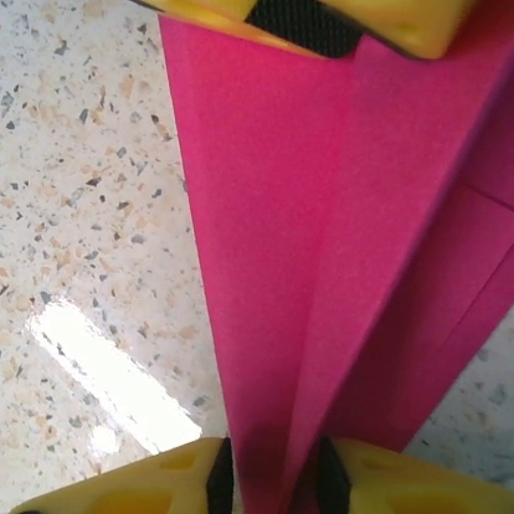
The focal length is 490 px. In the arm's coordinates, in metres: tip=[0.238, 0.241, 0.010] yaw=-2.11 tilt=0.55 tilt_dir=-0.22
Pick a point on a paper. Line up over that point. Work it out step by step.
Paper: pixel (369, 227)
Spot straight below the gripper: (278, 460)
Offset right in the picture: about 0.018 m
Offset up in the picture: about 0.044 m
Picture right, in the arm's axes = (cos(yaw), sin(yaw)) = (cos(-2.11), sin(-2.11)) = (-0.513, -0.858)
Picture up, in the arm's axes = (-sin(yaw), cos(yaw)) = (0.858, -0.513)
Move = offset right * picture right + offset up * picture up = 0.018 * (-0.513, -0.858) + 0.044 * (0.858, -0.513) = (0.029, -0.038) m
Target = tip + move = (0.238, 0.241) + (0.029, -0.038) = (0.267, 0.203) m
Distance to move = sqrt(0.029^2 + (-0.038)^2) = 0.048 m
Lined up already (within 0.02 m)? 0.048 >= 0.02, so no
